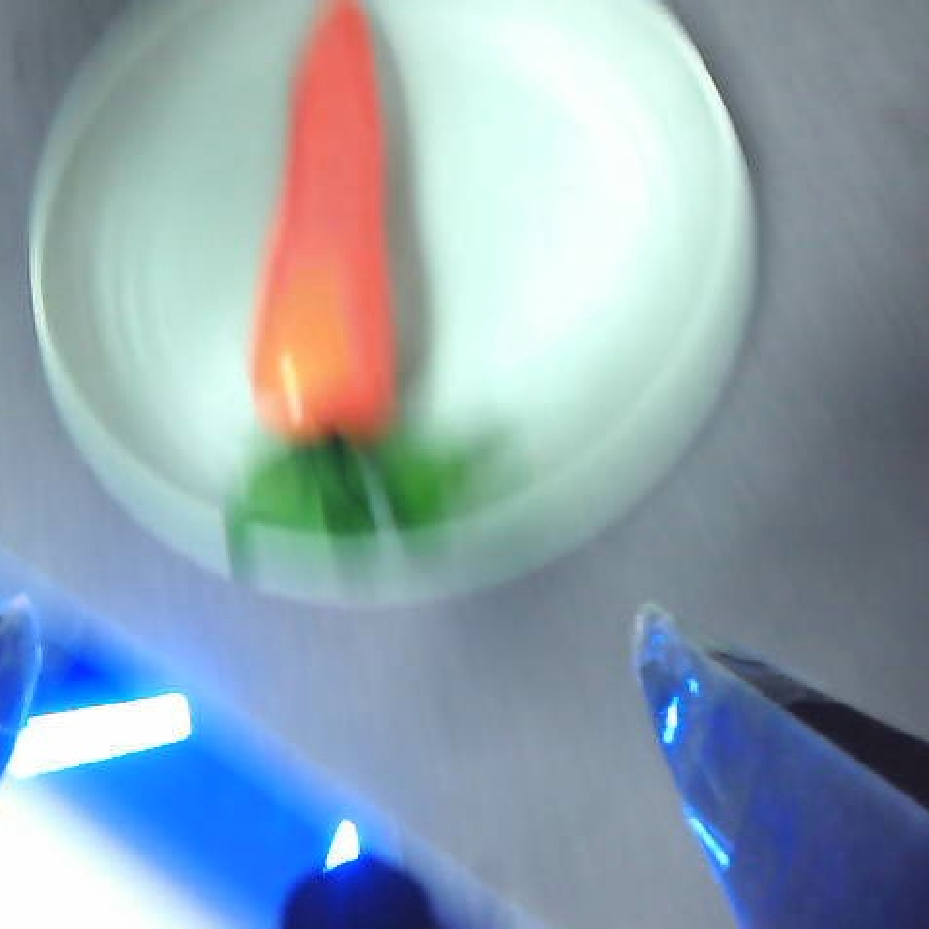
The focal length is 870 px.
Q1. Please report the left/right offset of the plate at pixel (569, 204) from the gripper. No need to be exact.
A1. Looks like 7 cm right.

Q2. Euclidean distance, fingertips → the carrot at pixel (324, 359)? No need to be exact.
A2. Roughly 10 cm.

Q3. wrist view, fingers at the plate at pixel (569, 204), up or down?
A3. Move the hand up.

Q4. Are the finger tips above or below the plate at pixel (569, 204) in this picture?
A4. In the picture, the finger tips are below the plate at pixel (569, 204).

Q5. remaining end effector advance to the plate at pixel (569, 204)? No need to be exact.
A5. Around 15 cm forward.

